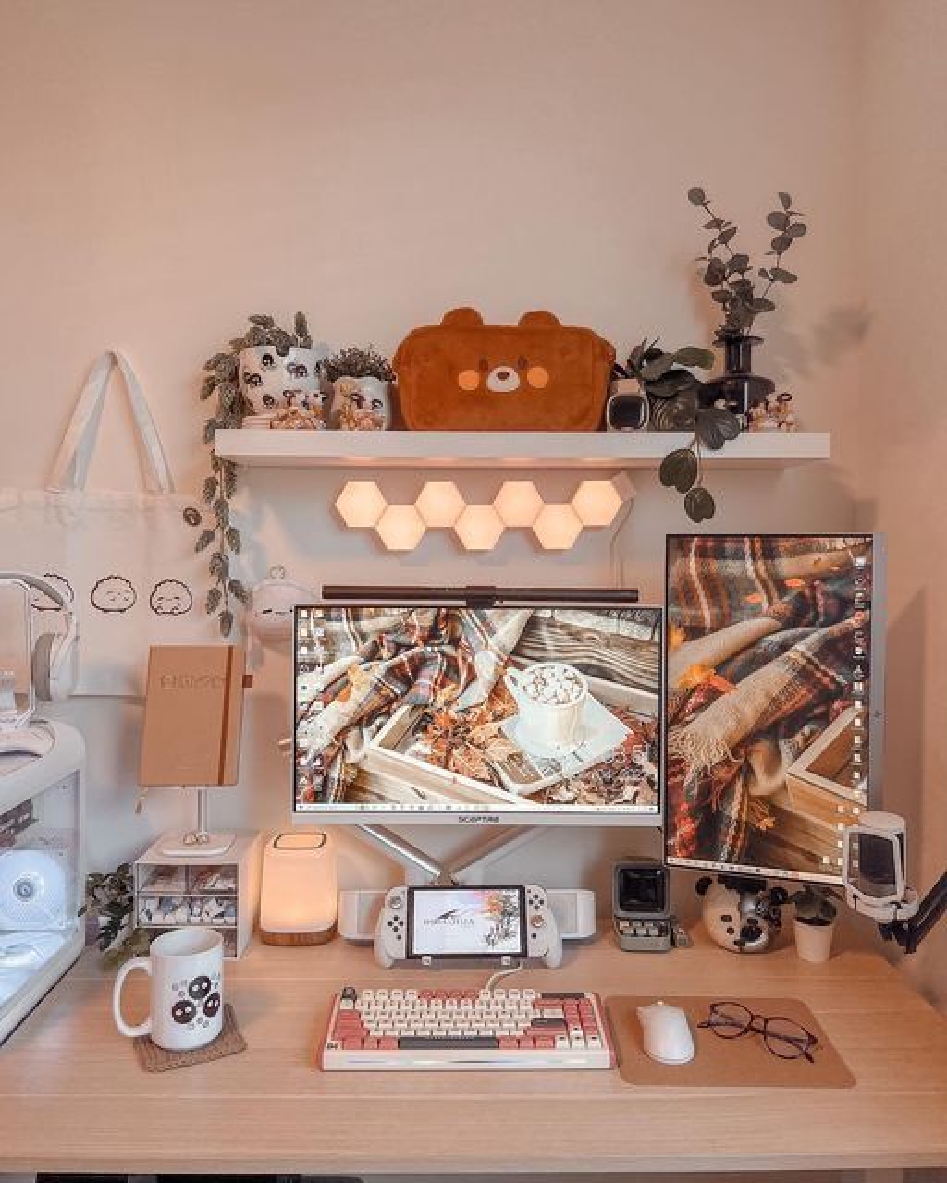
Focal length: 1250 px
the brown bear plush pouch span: 1.0ft.
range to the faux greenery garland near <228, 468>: 6.2ft.
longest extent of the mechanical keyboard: 1.1ft.
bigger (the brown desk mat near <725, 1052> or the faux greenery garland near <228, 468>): The faux greenery garland.
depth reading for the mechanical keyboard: 5.1ft.
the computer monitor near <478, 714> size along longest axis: 1.7ft.
